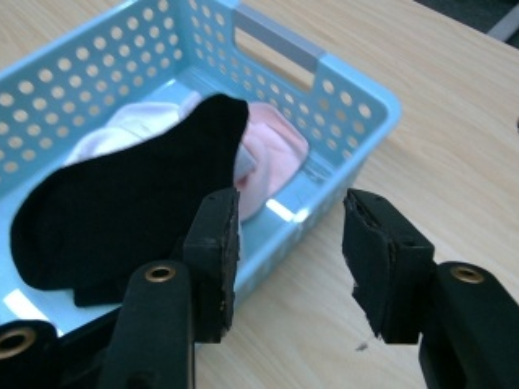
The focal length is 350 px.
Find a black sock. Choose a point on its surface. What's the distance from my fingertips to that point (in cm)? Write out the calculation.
Where the fingertips would meet: at (288, 214), depth ~ 11.2 cm
Black sock: at (104, 216), depth ~ 22.8 cm
Forward = object depth - fingertip depth = 22.8 - 11.2 = 11.6 cm
Right of the fingertips ~ -11.0 cm
Down from the fingertips ~ 0.8 cm
Distance = sqrt(forward**2 + right**2 + down**2) = sqrt(11.6**2 + (-11.0)**2 + 0.8**2) = 16.0 cm
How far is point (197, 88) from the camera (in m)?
0.326
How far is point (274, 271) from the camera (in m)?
0.245
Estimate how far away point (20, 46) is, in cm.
36.2
